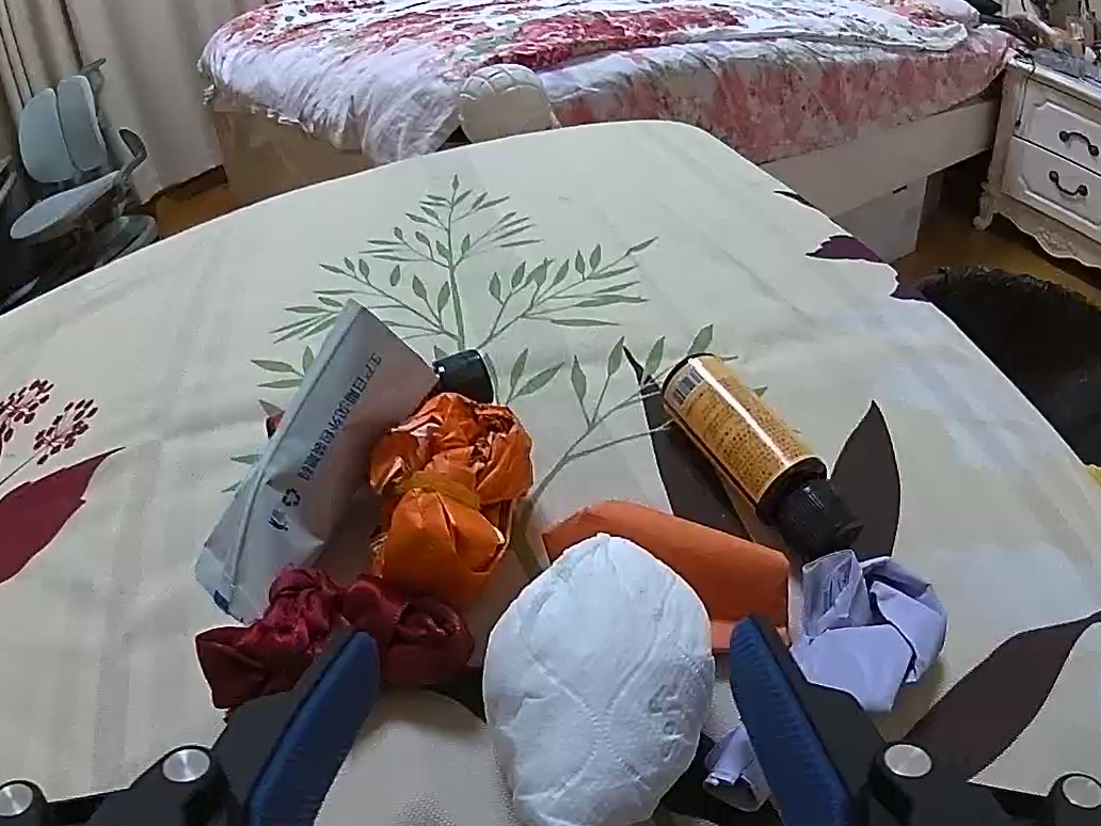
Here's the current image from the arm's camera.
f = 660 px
How wide does the orange wrapper located at (x=449, y=475) measure? Round it. Write numbers in words. -> four centimetres
